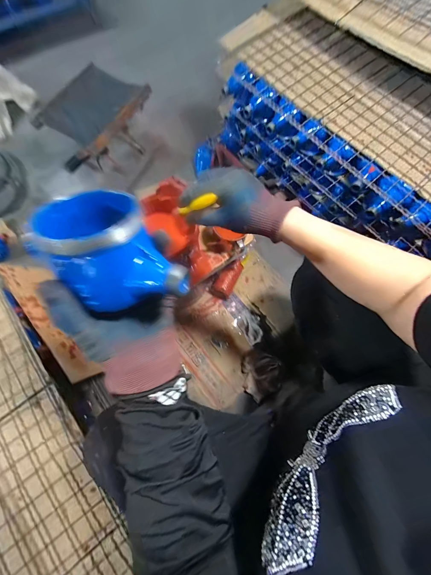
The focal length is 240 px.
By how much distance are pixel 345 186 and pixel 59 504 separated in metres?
0.934

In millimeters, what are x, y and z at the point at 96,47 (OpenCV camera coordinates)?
(-696, -1404, 1394)

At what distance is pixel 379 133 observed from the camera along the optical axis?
1.869 feet

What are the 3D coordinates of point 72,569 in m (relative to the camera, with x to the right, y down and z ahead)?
(-0.236, 0.465, 0.393)

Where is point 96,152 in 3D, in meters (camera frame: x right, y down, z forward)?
(-0.397, -0.451, 0.795)

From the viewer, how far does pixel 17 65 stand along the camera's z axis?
1.276 metres

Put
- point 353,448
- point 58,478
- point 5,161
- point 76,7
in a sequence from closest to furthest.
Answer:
point 353,448 → point 58,478 → point 5,161 → point 76,7

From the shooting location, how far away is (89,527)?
0.409m

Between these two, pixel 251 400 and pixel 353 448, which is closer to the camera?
pixel 353 448

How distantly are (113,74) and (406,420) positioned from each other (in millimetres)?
2123

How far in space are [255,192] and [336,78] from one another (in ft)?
1.940

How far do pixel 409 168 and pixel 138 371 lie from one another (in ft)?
2.285

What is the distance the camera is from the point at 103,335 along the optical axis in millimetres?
210

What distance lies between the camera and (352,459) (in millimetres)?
203

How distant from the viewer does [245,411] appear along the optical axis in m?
0.734

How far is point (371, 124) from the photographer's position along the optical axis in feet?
1.911

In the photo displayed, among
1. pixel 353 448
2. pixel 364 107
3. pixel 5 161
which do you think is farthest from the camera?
pixel 5 161

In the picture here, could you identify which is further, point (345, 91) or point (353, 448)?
point (345, 91)

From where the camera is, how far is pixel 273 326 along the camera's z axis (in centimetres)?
81.1

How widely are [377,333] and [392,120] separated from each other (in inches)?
22.19

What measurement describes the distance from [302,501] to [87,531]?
424mm

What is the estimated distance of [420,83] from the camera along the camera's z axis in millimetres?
634

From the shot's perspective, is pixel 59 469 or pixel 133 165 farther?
pixel 133 165
